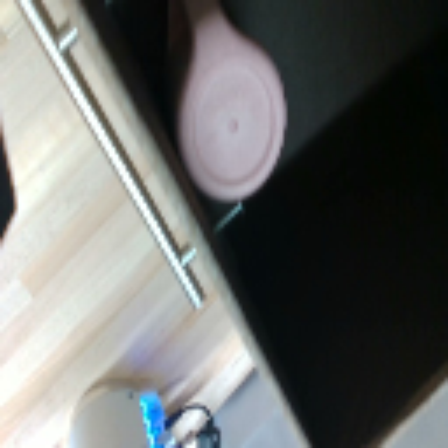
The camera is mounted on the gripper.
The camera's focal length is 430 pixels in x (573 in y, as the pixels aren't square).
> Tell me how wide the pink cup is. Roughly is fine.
~7 centimeters.
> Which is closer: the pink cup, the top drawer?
The pink cup.
